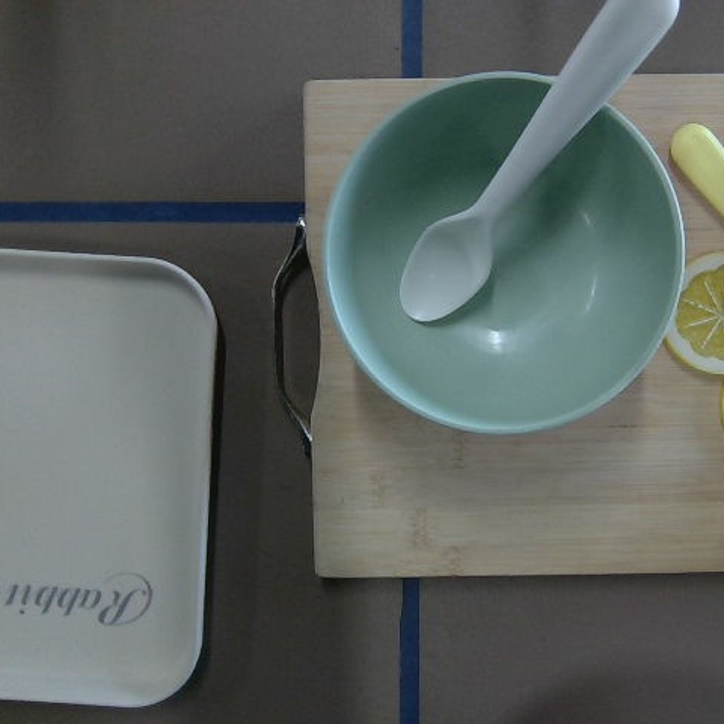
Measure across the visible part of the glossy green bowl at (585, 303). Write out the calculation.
Real size ≈ 13.4 cm
Edge pixels: (342, 180), (664, 331)
Size in pixels = √((664 - 342)² + (331 - 180)²) = 356 px
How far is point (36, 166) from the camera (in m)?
0.343
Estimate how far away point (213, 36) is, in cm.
34.1
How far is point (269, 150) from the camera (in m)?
0.343
